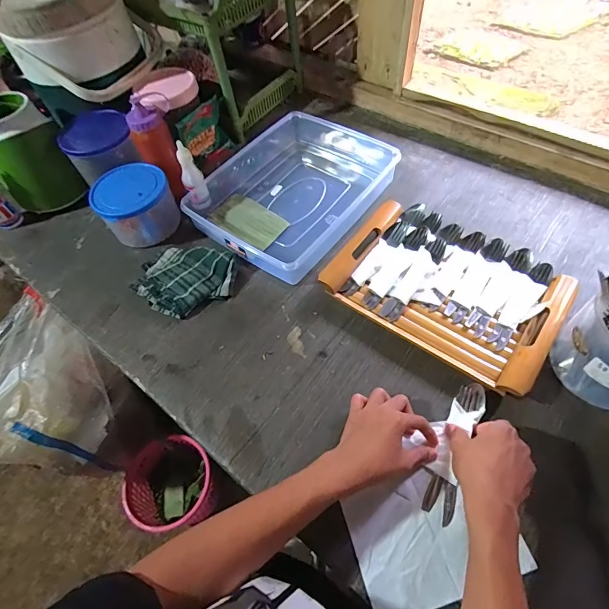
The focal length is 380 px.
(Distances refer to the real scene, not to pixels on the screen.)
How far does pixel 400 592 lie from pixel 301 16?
3.903 feet

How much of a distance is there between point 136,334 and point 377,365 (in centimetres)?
40.1

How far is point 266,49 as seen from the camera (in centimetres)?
101.4

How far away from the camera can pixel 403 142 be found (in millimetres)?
860

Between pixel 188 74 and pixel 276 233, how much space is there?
388 millimetres

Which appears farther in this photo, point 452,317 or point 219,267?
point 219,267

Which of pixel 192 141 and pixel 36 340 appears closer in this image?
pixel 192 141

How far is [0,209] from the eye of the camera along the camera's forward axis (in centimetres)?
75.7

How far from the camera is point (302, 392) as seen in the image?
565mm

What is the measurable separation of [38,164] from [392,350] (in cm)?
77.2

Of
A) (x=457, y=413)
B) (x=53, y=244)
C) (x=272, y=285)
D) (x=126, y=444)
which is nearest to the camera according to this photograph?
(x=457, y=413)

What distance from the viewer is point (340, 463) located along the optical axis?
17.36 inches

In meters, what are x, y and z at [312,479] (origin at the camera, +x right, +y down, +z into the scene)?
(0.009, 0.196, 0.430)

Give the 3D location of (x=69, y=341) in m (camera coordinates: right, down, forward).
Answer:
(-0.627, 0.099, 1.021)

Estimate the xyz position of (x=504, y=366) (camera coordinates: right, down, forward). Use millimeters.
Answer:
(285, 87, 538)

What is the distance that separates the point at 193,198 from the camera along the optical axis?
0.756 m

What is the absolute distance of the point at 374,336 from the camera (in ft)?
1.955

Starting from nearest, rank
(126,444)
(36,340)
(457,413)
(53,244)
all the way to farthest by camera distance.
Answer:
(457,413) < (53,244) < (36,340) < (126,444)

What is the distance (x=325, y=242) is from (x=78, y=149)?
0.511m

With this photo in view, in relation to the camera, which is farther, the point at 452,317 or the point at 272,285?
the point at 272,285

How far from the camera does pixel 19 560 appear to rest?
1.353 metres

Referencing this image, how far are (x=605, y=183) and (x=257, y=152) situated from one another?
2.302 feet

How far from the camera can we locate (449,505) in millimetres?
471
